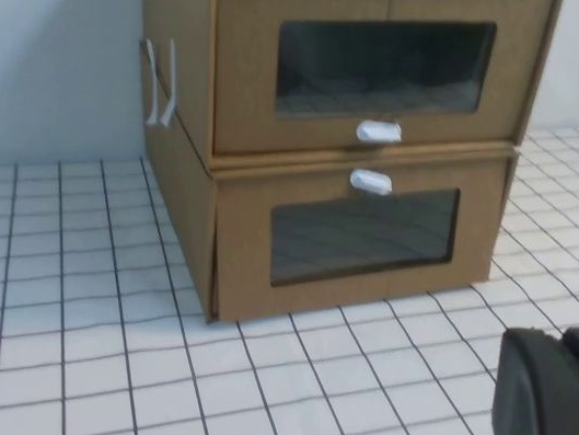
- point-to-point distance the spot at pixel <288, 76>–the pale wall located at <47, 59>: 35.2 cm
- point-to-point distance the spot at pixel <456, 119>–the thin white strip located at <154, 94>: 30.2 cm
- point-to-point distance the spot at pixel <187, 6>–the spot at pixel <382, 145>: 18.4 cm
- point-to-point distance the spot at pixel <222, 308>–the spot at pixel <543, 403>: 46.2 cm
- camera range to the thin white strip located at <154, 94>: 67.5 cm
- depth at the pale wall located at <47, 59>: 72.1 cm
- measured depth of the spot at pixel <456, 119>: 55.3 cm
